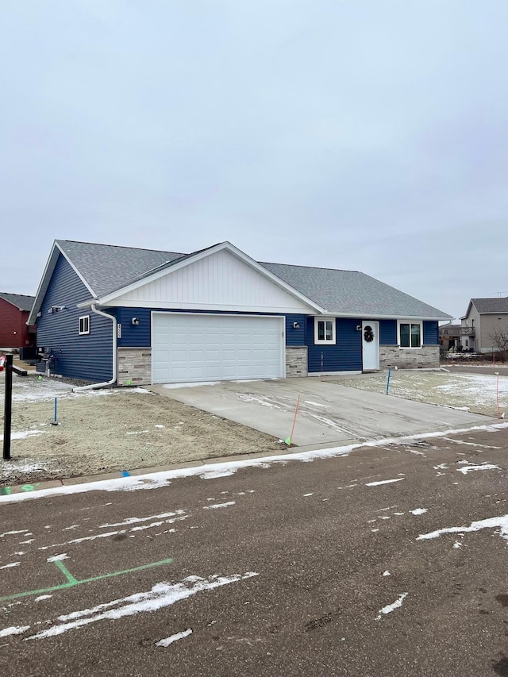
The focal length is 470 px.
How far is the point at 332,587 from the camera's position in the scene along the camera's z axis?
10.9ft

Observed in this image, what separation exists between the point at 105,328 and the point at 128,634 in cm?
1378

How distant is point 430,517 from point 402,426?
555 cm

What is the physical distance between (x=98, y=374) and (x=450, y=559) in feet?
47.4

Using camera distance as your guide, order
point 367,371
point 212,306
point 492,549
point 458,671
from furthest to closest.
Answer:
1. point 367,371
2. point 212,306
3. point 492,549
4. point 458,671

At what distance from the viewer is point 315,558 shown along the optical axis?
12.4 ft

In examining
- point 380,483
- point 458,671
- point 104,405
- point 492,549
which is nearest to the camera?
point 458,671

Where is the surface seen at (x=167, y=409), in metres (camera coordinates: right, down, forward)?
(-2.09, 1.70, 11.23)

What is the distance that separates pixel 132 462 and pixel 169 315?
9502 mm

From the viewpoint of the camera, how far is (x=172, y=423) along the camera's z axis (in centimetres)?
965

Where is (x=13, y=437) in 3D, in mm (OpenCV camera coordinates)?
(-4049, 1673, 7863)

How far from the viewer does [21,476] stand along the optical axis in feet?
19.5

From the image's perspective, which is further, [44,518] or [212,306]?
[212,306]

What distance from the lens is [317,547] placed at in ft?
13.1

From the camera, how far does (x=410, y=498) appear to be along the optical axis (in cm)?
525

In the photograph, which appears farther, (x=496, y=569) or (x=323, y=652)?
(x=496, y=569)

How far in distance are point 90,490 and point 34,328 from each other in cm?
3674

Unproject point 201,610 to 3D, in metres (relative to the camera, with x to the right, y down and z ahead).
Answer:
(-0.34, 1.76, 3.02)

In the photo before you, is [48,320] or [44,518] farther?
[48,320]

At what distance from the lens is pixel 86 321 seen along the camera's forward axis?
1752 cm

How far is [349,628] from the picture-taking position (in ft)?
9.33

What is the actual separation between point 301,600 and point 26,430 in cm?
689

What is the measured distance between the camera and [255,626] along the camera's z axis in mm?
2861
